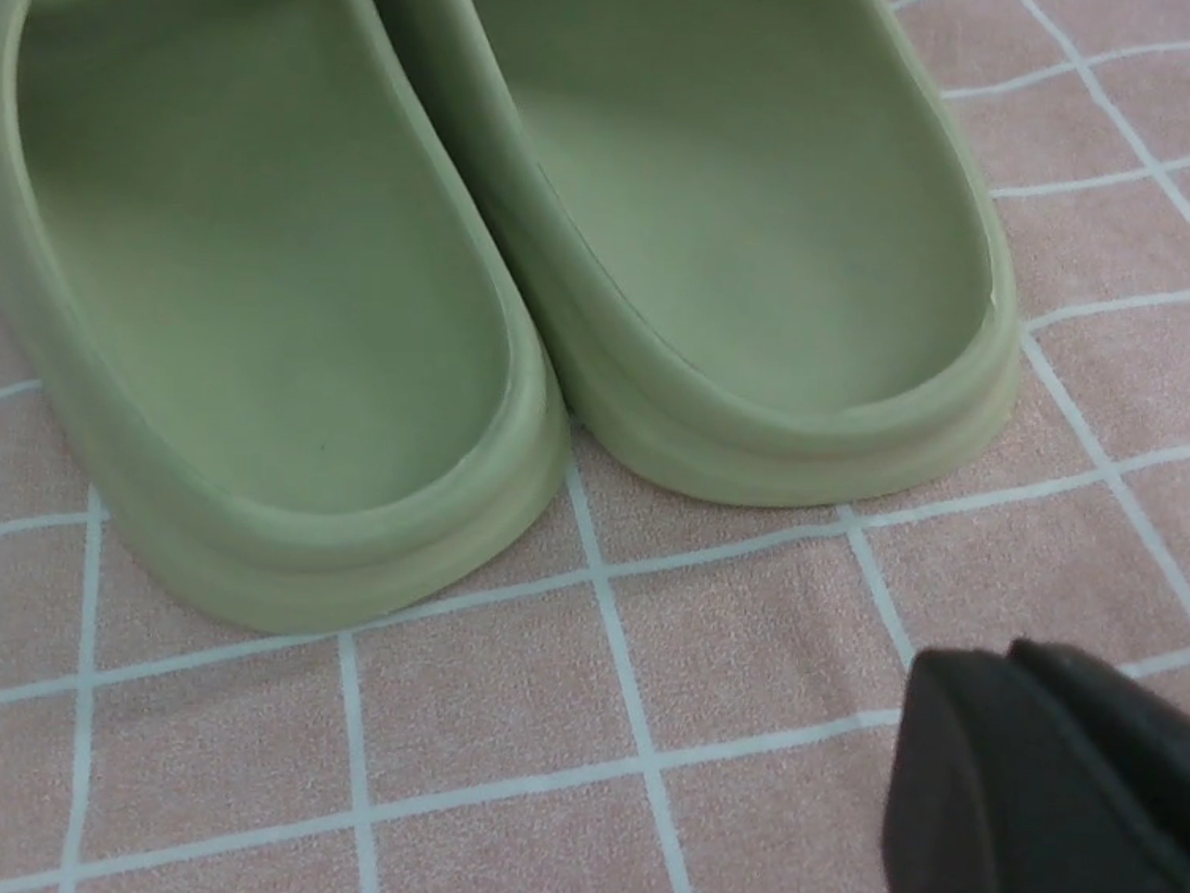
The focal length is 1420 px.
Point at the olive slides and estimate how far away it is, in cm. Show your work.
Pixel: (452, 187)
Edges: (25, 350), (443, 147)
Size in pixels = √((443 − 25)² + (350 − 147)²) = 465 px
Real size ≈ 9.6 cm
Depth = focal length × real size / size in pixels = 1420 × 9.6 / 465 = 29.3 cm
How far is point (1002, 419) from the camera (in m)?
0.275
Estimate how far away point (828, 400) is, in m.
0.268
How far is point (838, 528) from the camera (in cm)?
27.0
